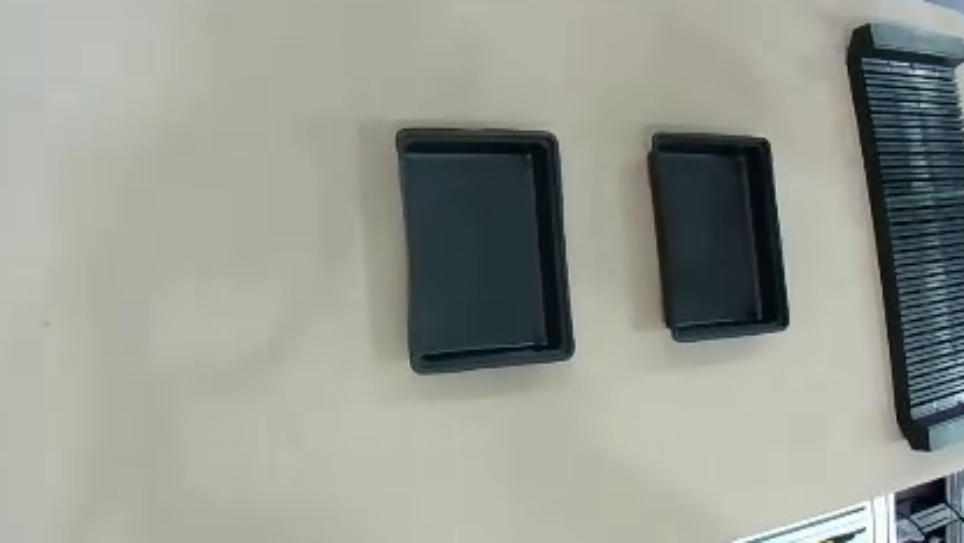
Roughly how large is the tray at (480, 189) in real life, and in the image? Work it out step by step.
Real size ≈ 19.0 cm
Opposite edges: (478, 132), (492, 366)
Apparent size = √((492 - 478)² + (366 - 132)²) = 234 px
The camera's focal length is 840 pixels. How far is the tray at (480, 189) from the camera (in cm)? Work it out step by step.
Depth = focal length · real size / apparent size = 840 · 19.0 / 234 = 68.2 cm
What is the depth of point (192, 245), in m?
0.577
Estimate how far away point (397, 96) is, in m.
0.644
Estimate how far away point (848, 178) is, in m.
0.869
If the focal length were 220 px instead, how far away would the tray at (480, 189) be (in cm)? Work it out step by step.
Depth = focal length · real size / apparent size = 220 · 19.0 / 234 = 17.9 cm
